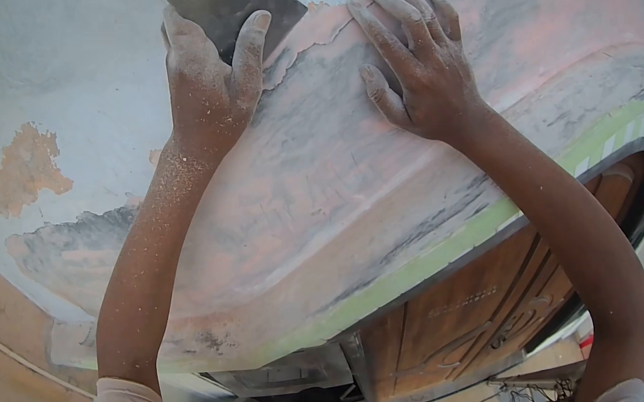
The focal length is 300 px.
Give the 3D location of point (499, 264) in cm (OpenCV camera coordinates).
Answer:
(51.7, 18.2, 73.0)

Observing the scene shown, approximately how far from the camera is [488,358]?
1847 mm

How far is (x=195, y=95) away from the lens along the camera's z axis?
0.513ft

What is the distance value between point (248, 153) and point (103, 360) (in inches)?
10.18

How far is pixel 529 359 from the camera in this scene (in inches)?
72.05

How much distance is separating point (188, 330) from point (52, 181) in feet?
1.039

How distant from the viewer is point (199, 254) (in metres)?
0.344

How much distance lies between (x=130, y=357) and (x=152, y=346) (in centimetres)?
2.6

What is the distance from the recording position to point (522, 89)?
0.261 meters

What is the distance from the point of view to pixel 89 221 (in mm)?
282

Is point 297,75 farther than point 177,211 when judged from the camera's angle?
Yes

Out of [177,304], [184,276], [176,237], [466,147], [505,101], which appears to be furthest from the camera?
[177,304]

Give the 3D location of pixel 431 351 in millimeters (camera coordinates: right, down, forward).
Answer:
(519, 672, 1161)

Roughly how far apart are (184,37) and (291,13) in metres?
0.087

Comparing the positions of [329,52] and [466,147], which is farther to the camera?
[466,147]

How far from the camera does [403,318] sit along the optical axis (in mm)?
820

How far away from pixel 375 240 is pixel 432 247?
6.8 cm

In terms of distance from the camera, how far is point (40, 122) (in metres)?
0.186

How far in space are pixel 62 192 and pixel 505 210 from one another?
1.524 feet

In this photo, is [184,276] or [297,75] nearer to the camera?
[297,75]

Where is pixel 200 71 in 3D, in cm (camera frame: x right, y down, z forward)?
(-6.6, -7.3, 14.5)

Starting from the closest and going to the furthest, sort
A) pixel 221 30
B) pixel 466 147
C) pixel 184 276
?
pixel 221 30, pixel 466 147, pixel 184 276

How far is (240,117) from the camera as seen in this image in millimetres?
184
